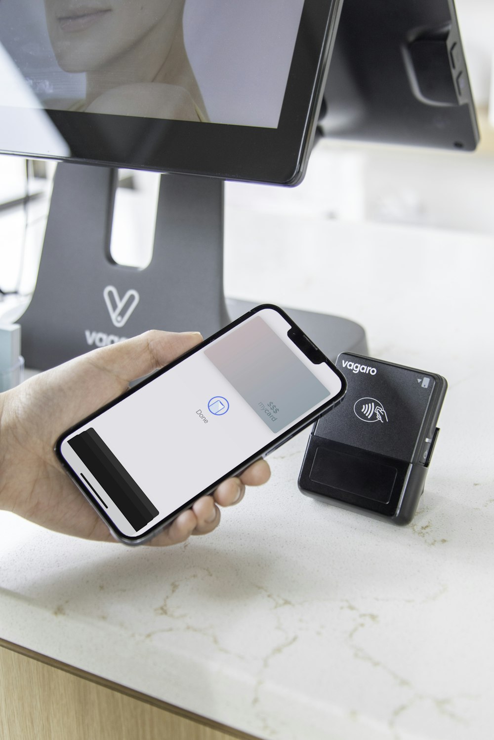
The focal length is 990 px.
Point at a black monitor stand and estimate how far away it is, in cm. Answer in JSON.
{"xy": [136, 293], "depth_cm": 66.5}
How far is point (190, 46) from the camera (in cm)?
56.1
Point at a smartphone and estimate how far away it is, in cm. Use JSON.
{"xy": [198, 423], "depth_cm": 51.8}
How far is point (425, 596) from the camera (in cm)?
48.2
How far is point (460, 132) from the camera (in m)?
0.72
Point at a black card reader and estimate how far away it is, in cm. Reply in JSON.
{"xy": [375, 439], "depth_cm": 53.3}
